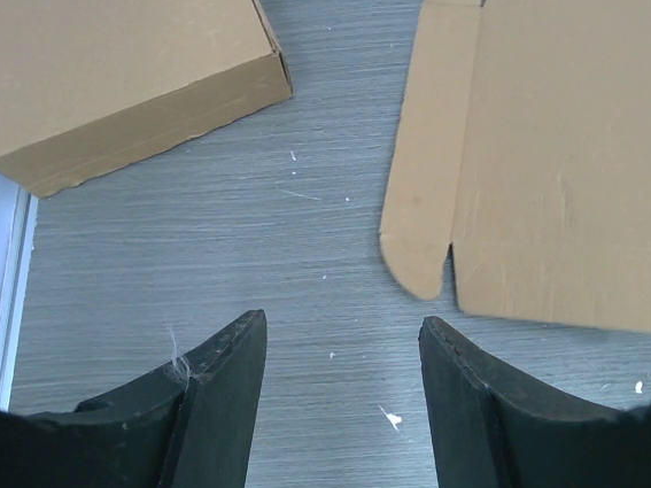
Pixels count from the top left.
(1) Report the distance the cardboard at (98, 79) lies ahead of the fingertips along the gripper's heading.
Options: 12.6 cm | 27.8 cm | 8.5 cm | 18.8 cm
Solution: 27.8 cm
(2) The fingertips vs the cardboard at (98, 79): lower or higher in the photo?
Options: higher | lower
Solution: lower
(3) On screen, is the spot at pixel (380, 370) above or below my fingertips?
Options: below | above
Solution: below
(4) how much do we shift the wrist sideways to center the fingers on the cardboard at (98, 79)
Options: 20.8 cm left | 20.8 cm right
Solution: 20.8 cm left
